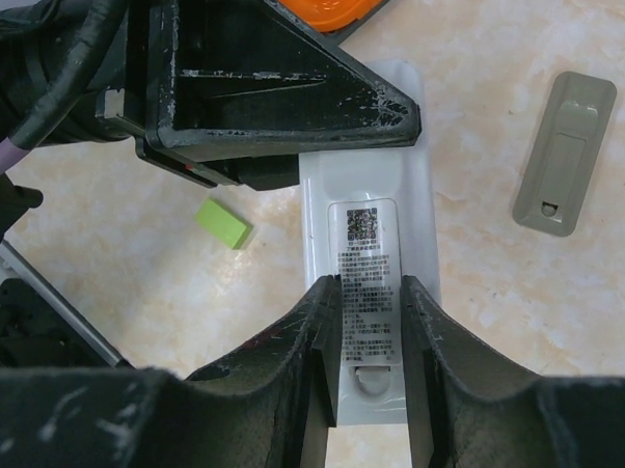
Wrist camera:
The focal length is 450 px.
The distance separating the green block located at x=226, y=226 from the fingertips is 29.4 cm.
